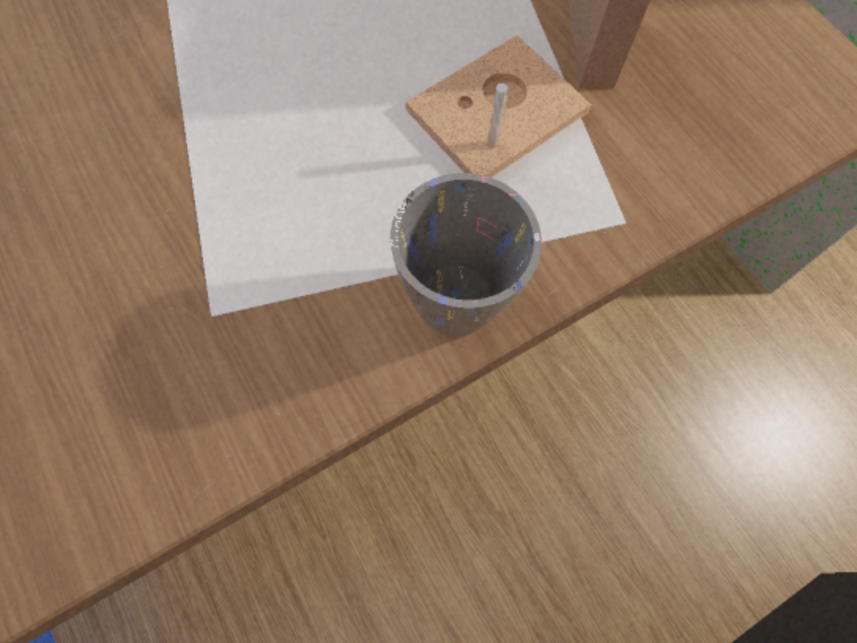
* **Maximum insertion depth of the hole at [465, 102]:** 0.5 centimeters
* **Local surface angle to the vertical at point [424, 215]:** 8°
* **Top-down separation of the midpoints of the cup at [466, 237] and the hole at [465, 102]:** 14.5 centimeters
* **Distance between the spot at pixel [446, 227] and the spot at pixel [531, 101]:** 13.7 centimeters
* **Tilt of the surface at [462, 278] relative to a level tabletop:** 0°
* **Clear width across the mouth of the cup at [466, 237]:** 6.9 centimeters
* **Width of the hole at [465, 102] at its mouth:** 1.1 centimeters
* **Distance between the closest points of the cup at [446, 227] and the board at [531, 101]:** 5.5 centimeters
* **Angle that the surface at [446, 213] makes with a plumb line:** 9°
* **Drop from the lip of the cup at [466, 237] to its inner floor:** 7.8 centimeters
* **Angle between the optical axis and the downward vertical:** 21°
